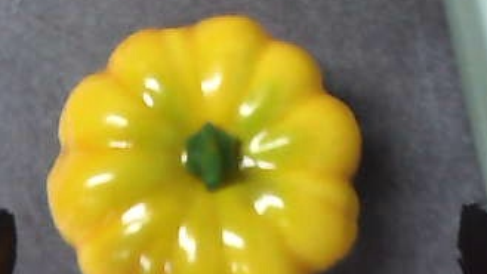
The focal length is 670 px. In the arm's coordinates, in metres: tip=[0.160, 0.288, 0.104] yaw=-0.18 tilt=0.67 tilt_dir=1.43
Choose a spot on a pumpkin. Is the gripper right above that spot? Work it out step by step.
Pumpkin: at (206, 175)
Going straight down, the gripper lands at: (244, 238)
Offset right in the picture ≈ -0.009 m
Offset up in the picture ≈ 0.014 m
Picture right, in the arm's axes = (cos(yaw), sin(yaw)) = (cos(-0.18), sin(-0.18)) = (0.984, -0.179)
Picture up, in the arm's axes = (-sin(yaw), cos(yaw)) = (0.179, 0.984)
Move = offset right × picture right + offset up × picture up = -0.009 × (0.984, -0.179) + 0.014 × (0.179, 0.984) = (-0.006, 0.015) m
Target = tip + move = (0.160, 0.288) + (-0.006, 0.015) = (0.154, 0.303) m
Distance to move = √((-0.006)² + 0.015²) = 0.016 m
Lined up (within 0.02 m)? 0.016 < 0.02, so yes
